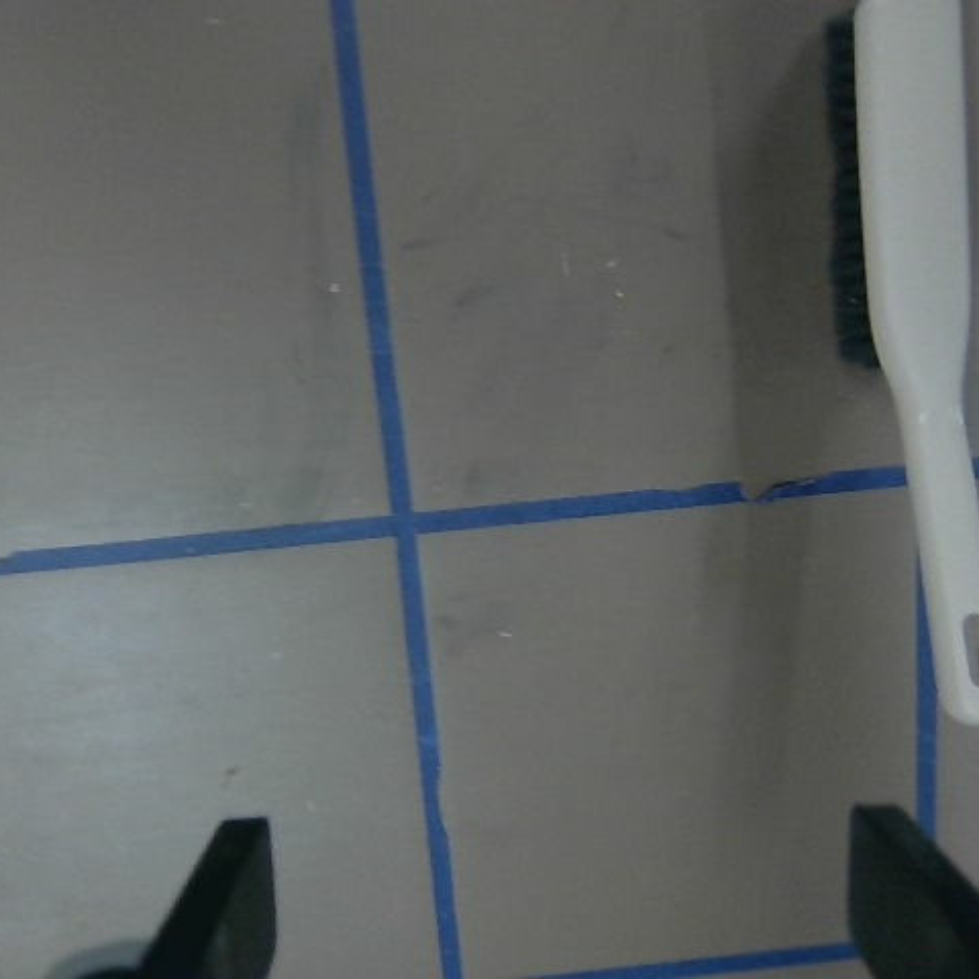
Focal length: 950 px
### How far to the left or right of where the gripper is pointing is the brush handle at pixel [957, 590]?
16.5 cm right, more or less.

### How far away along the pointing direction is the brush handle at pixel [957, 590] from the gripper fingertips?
The brush handle at pixel [957, 590] is 19.9 cm ahead.

